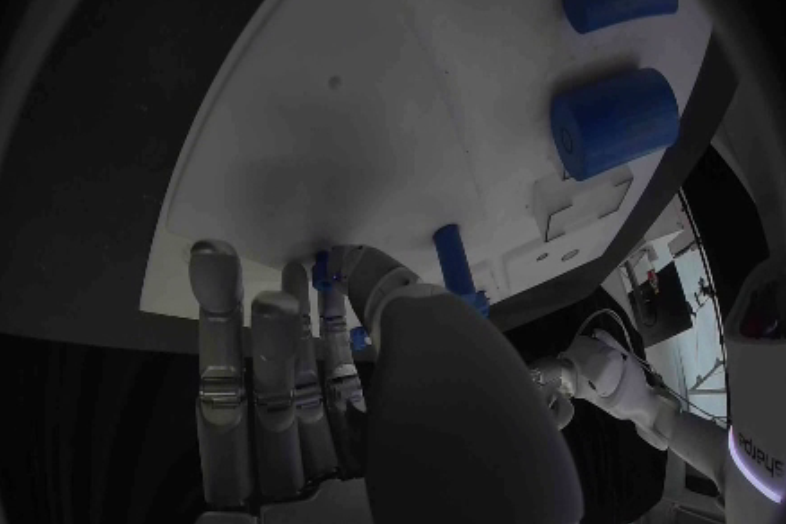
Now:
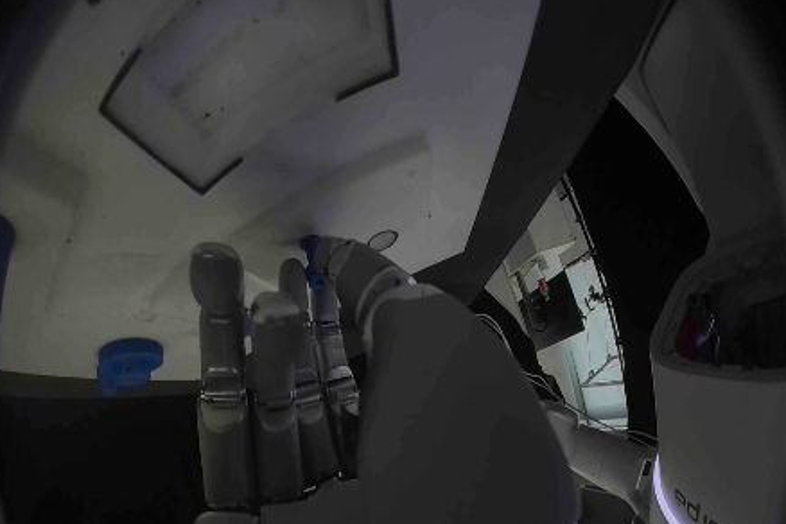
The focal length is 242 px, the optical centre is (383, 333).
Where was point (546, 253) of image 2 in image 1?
[655, 243]
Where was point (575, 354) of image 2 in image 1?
[683, 354]
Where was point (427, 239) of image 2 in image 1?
[587, 252]
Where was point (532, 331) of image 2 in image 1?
[641, 325]
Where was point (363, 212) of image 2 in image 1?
[570, 242]
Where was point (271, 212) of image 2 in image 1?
[537, 242]
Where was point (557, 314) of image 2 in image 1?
[666, 309]
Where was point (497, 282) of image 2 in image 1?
[608, 273]
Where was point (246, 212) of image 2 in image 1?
[528, 241]
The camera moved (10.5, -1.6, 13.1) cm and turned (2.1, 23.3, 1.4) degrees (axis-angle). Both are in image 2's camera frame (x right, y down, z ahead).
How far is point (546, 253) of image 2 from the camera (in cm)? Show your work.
Match in image 1: (655, 243)
Lens distortion: too large to triangulate
Estimated depth ≈ 128.5 cm
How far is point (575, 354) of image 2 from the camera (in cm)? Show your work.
Match in image 1: (683, 354)
Lens distortion: too large to triangulate
Estimated depth ≈ 289.4 cm
